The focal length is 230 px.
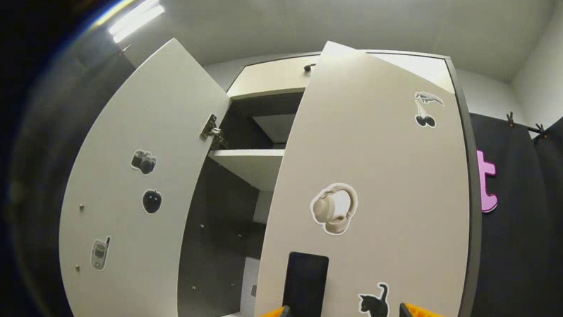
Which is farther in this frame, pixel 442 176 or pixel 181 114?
pixel 181 114

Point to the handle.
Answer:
(305,315)

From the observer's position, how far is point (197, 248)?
1.504 ft

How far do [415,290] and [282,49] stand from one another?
221.6 cm

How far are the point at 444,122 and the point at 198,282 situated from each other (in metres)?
0.628

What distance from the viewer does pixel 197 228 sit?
0.468 meters

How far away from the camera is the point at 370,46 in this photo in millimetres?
1641

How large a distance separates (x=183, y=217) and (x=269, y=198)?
1.054ft

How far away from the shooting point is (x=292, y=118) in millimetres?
616

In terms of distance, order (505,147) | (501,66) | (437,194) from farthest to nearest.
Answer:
(501,66) → (505,147) → (437,194)

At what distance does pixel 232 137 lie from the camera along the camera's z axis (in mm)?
577

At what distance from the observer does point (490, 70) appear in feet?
3.989

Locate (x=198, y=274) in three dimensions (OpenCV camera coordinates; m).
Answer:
(-0.217, 0.289, 0.443)

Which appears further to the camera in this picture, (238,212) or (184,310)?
(238,212)

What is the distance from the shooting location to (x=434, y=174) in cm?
24.0

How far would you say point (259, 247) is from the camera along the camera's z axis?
0.623 meters

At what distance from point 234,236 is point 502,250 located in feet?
2.934

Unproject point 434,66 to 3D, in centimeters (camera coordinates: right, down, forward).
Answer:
(31.6, -26.2, 38.9)
